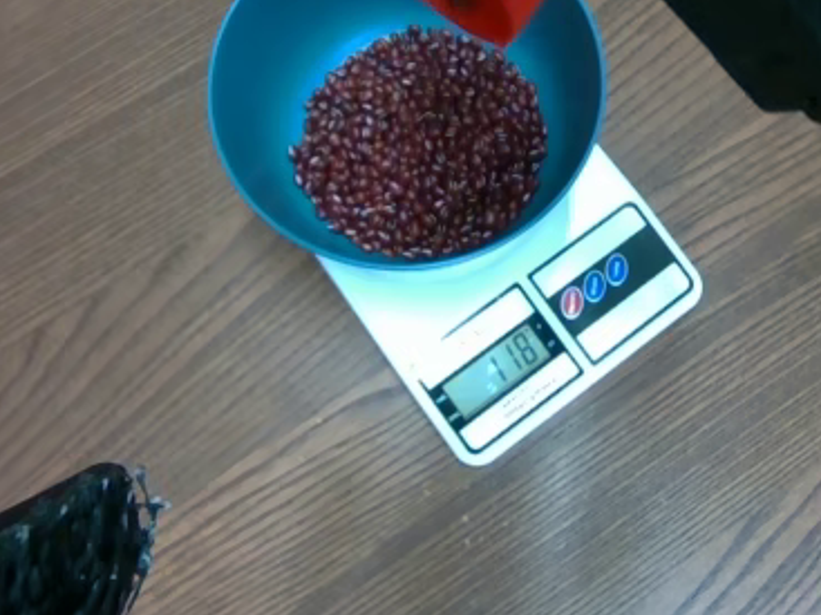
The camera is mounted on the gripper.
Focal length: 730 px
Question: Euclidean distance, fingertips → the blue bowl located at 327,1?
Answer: The gap from the gripper tips to the blue bowl is around 30.8 centimeters.

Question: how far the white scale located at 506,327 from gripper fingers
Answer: The gap from the gripper tips to the white scale is around 26.4 centimeters.

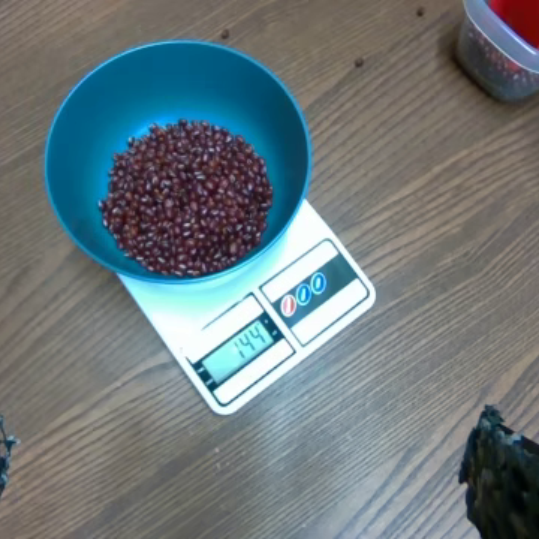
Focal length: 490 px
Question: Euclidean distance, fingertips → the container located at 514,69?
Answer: The gap from the gripper tips to the container located at 514,69 is around 40.7 centimeters.

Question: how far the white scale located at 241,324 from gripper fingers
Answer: The gap from the gripper tips to the white scale is around 26.4 centimeters.

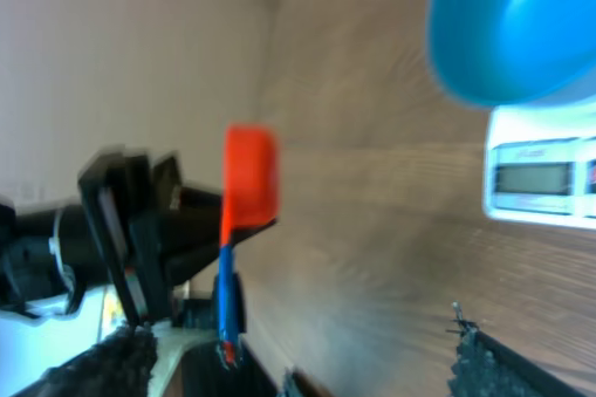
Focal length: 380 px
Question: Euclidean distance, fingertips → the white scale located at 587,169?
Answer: The gap from the gripper tips to the white scale is around 25.8 centimeters.

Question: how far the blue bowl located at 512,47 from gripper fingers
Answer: The gap from the gripper tips to the blue bowl is around 30.2 centimeters.

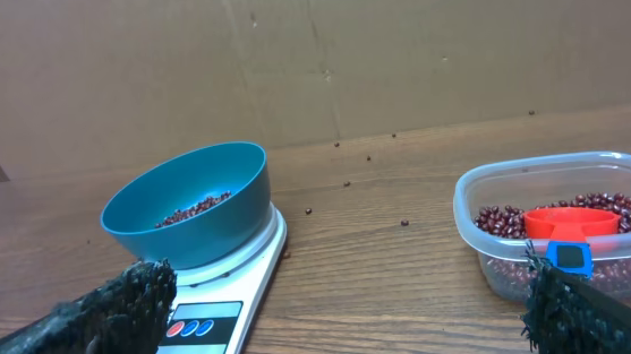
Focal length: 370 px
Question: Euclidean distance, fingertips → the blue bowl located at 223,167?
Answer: The gap from the gripper tips to the blue bowl is around 39.4 centimeters.

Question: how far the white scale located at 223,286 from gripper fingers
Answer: The gap from the gripper tips to the white scale is around 29.0 centimeters.

